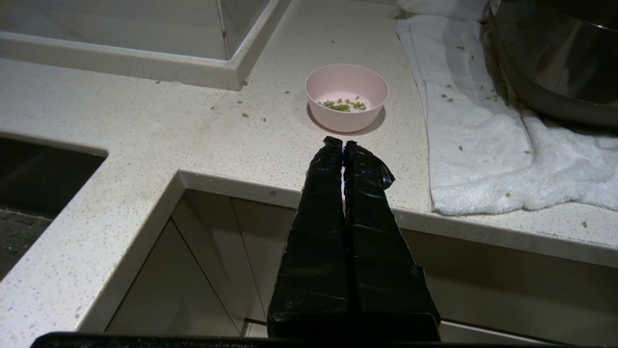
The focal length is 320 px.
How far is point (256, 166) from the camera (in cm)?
40.8
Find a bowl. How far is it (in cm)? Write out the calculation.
Pixel: (348, 85)
Edges: (308, 98), (386, 98)
Size in the image = 386 - 308 = 78 px
True size ~ 11.6 cm
Distance from the camera = focal length * true size / size in the image = 320 * 11.6 / 78 = 47.6 cm
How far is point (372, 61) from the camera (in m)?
0.58
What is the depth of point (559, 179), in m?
0.39
